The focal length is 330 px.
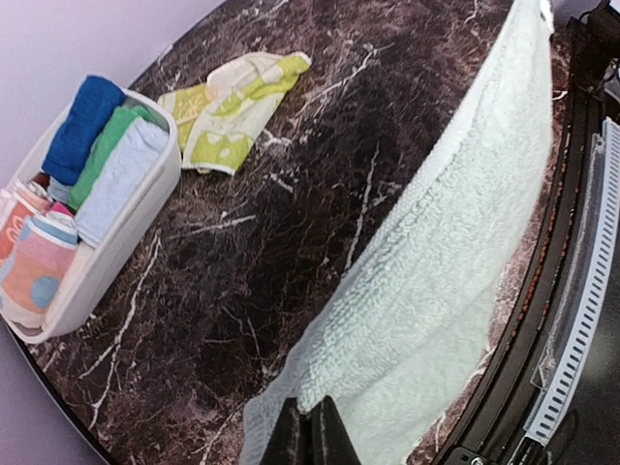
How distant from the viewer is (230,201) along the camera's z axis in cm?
41.1

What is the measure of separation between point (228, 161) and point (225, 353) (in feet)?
0.75

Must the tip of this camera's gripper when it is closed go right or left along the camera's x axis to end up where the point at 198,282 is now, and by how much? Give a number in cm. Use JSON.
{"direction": "left", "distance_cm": 12.5}

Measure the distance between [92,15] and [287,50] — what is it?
35.5 centimetres

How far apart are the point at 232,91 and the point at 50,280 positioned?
35.5cm

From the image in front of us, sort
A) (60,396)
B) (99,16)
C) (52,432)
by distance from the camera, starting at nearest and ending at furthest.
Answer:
(52,432)
(60,396)
(99,16)

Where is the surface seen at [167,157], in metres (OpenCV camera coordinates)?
(-0.156, -0.088, 0.357)

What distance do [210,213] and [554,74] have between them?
629 mm

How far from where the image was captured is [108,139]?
0.38 m

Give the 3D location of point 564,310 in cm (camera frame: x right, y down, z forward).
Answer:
(31.2, 9.2, 30.3)

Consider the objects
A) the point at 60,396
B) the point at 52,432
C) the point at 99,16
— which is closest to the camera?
the point at 52,432

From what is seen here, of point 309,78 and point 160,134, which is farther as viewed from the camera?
point 309,78

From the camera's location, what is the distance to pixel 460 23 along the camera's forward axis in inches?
19.44

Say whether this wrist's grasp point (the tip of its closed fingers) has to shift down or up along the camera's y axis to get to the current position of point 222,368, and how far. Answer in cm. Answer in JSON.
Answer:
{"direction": "down", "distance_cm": 9.5}

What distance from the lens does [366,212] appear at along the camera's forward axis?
38.2 centimetres

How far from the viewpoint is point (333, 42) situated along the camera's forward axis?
499 mm

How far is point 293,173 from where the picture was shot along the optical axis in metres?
0.41

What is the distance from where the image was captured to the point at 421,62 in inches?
18.19

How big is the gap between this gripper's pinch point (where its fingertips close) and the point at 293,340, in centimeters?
25.5

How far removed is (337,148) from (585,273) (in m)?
0.37

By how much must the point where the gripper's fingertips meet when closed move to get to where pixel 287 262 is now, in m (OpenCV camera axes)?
(-0.019, -0.022, 0.282)

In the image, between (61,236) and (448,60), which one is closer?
(61,236)

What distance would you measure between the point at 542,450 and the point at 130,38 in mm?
895

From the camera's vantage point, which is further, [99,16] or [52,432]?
[99,16]

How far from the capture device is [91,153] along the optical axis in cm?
38.5

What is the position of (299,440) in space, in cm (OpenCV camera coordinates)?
(-0.1, 5.2, 7.3)

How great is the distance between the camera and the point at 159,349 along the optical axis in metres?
0.35
